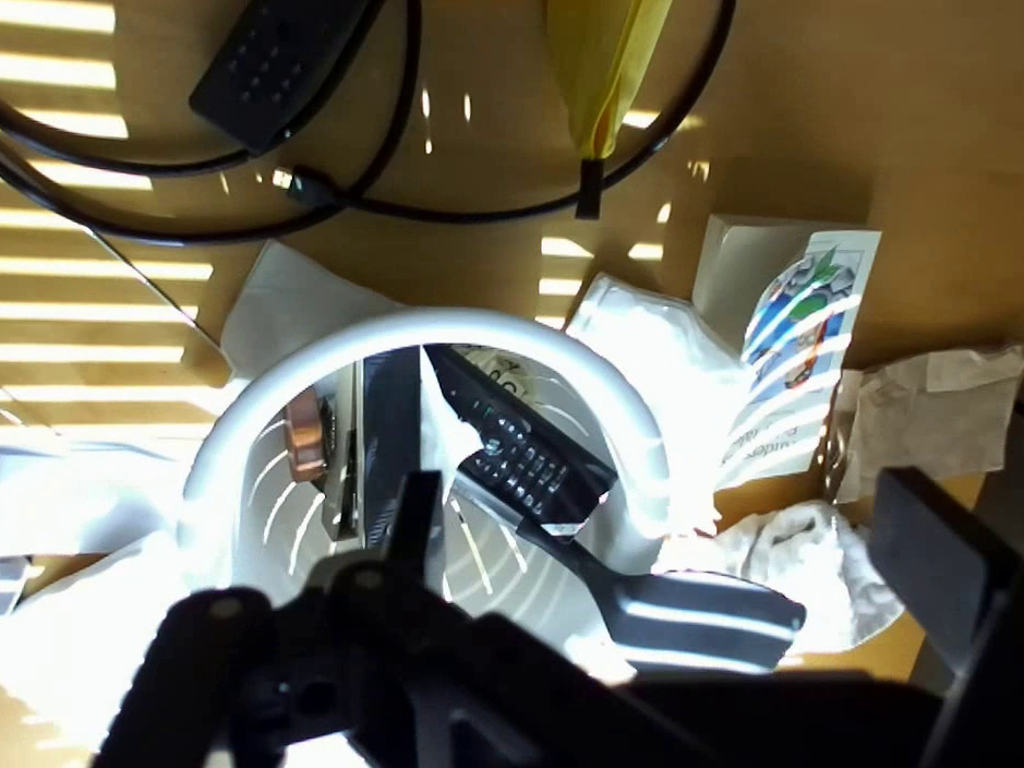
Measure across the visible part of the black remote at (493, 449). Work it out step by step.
Physical span: about 5.6 cm
Edge pixels: (471, 479), (527, 405)
Apparent span = sqrt((527 - 471)^2 + (479 - 405)^2) = 93 px
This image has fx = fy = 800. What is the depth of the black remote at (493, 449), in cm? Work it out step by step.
Depth = focal length * physical span / apparent span = 800 * 5.6 / 93 = 48.2 cm
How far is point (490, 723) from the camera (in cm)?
8.4
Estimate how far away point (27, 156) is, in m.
0.450
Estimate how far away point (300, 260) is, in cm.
50.7
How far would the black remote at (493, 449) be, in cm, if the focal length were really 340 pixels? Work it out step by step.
Depth = focal length * physical span / apparent span = 340 * 5.6 / 93 = 20.5 cm
